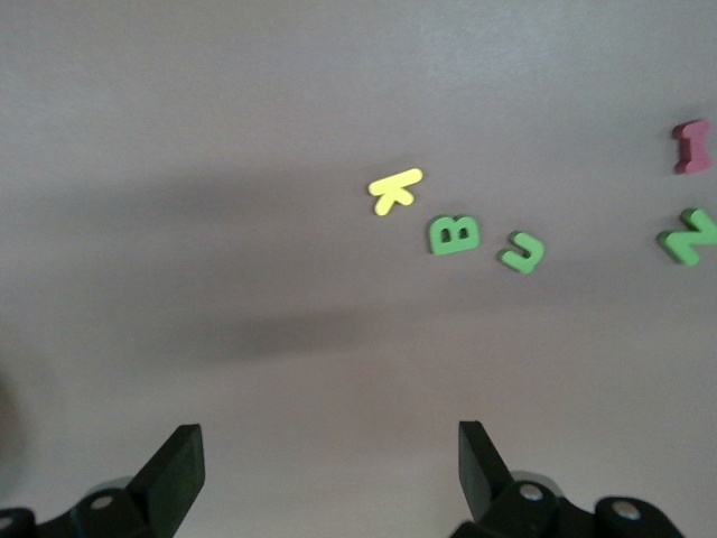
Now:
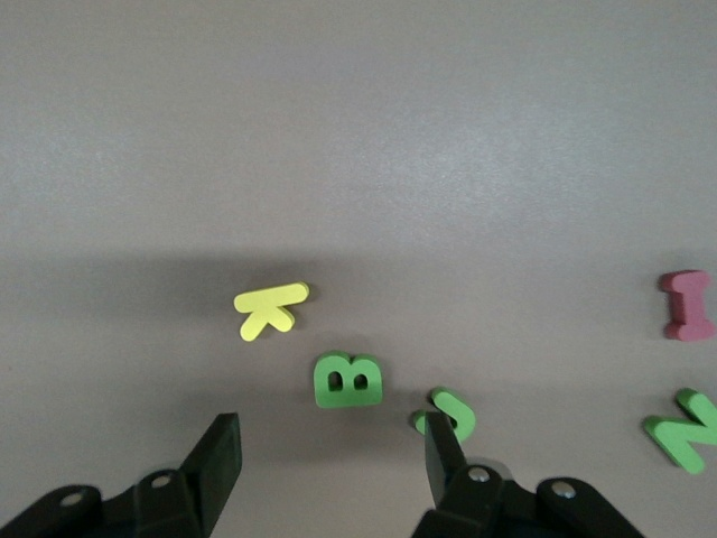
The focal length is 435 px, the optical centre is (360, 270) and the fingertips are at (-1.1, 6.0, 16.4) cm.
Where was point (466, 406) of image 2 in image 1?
[536, 240]
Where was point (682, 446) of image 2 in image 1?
[685, 248]
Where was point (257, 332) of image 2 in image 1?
[388, 208]
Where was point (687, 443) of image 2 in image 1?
[688, 245]
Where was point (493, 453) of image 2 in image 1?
[555, 272]
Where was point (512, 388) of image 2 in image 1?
[567, 224]
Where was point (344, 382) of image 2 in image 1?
[451, 235]
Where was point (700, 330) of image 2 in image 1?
[702, 163]
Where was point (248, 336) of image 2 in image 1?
[381, 212]
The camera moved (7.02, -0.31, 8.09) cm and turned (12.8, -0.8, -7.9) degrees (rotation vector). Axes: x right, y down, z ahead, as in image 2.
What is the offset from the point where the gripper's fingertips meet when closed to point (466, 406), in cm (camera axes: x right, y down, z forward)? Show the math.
Same point in image 1: (536, 240)
Lens distortion: small
Without the rotation = (536, 240) rotated by (-12.8, 0.8, 7.9) degrees = (542, 363)
Parallax in x = 542 − 466 = 76 px
Pixels from centre = 542 − 360 = 182 px
Depth = (focal length × move right − pixels from centre × move ahead) ÷ parallax = (435 × 7.02 − 182 × 8.09) ÷ 76 = (3053.7 − 1472.38) ÷ 76 = 1581.32 ÷ 76 = 20.8 cm
Right of the camera = (x − centre x) × depth ÷ focal length = (466 − 360) × 20.8 ÷ 435 = 5.1 cm
Down from the camera = (y − centre y) × depth ÷ focal length = (406 − 270) × 20.8 ÷ 435 = 6.5 cm
Offset = (right, down, depth) − fingertips = (5.1, 6.5, 20.8) − (-1.1, 6.0, 16.4) = (6.2, 0.5, 4.4) cm
Between the fingers? no
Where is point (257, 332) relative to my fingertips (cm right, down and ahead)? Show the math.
Same point in image 1: (388, 208)
Lens distortion: small
Without the rotation = (388, 208) rotated by (-12.8, 0.8, 7.9) degrees = (395, 310)
Parallax in x = 395 − 257 = 138 px
Pixels from centre = 395 − 360 = 35 px
Depth = (focal length × move right − pixels from centre × move ahead) ÷ parallax = (435 × 7.02 − 35 × 8.09) ÷ 138 = (3053.7 − 283.15) ÷ 138 = 2770.55 ÷ 138 = 20.1 cm
Right of the camera = (x − centre x) × depth ÷ focal length = (257 − 360) × 20.1 ÷ 435 = -4.8 cm
Down from the camera = (y − centre y) × depth ÷ focal length = (332 − 270) × 20.1 ÷ 435 = 2.9 cm
Offset = (right, down, depth) − fingertips = (-4.8, 2.9, 20.1) − (-1.1, 6.0, 16.4) = (-3.7, -3.1, 3.7) cm
Between the fingers? no
